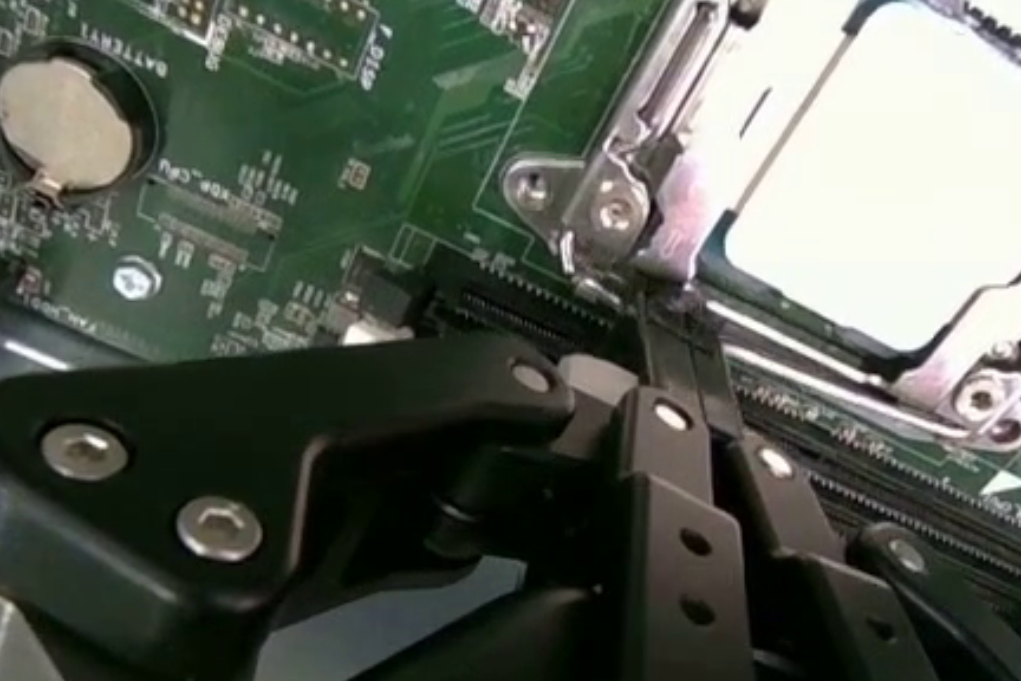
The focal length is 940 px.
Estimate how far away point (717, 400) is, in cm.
13.2
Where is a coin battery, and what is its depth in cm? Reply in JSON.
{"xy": [69, 117], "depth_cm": 13.7}
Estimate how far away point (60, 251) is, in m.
0.156
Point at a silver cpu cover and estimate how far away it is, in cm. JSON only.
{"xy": [771, 22], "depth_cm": 12.5}
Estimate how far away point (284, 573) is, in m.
0.071
